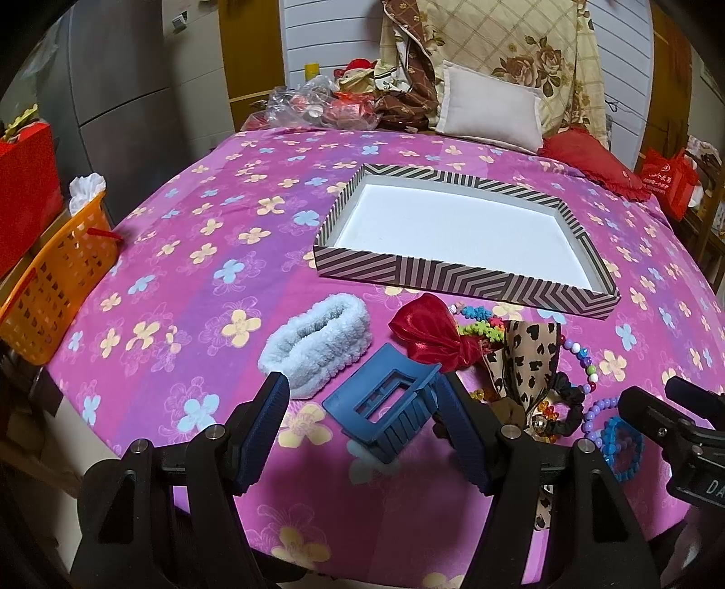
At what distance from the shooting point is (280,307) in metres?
0.251

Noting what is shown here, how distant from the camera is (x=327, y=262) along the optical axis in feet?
0.847

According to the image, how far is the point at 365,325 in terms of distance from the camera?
0.195m

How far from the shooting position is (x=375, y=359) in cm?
17.9

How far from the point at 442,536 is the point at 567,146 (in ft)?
3.416

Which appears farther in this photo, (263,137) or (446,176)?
(263,137)

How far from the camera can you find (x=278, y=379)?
0.357 ft

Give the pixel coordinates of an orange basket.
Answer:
(47,290)

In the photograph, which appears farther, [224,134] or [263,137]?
[224,134]

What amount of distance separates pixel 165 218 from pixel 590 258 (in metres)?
0.678

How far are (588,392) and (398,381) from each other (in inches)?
6.63

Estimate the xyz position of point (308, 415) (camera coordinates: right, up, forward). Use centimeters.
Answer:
(-3.8, -7.8, 18.3)

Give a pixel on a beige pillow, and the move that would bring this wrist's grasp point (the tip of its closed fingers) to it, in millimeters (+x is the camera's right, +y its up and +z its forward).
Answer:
[491, 113], offset (449, 702, 599)

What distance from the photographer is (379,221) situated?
1.115 feet

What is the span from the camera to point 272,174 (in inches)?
18.92

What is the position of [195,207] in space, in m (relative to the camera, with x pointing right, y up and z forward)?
(-0.302, 0.174, 0.415)

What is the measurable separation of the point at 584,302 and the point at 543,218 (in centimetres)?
20.6

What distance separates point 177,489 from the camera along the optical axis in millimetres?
137

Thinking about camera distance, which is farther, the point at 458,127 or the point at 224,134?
the point at 224,134
